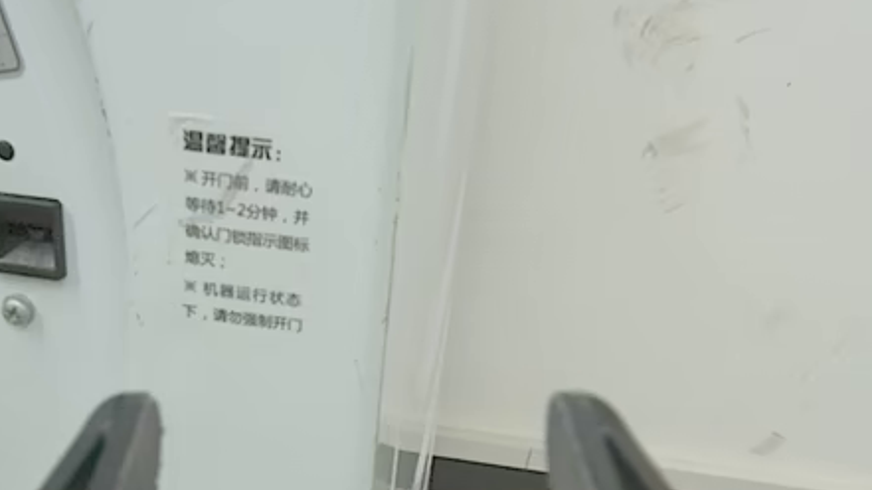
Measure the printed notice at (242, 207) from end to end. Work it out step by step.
Actual size ≈ 4.7 cm
Opposite edges: (242, 133), (242, 332)
Apparent size = 332 - 133 = 199 px
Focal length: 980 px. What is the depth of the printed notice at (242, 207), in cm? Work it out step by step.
Distance from the camera = focal length · actual size / apparent size = 980 · 4.7 / 199 = 23.1 cm
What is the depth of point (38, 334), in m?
0.268
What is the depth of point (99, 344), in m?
0.264
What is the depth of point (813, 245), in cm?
78.1
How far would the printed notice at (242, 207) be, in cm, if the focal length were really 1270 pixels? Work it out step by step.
Distance from the camera = focal length · actual size / apparent size = 1270 · 4.7 / 199 = 30.0 cm
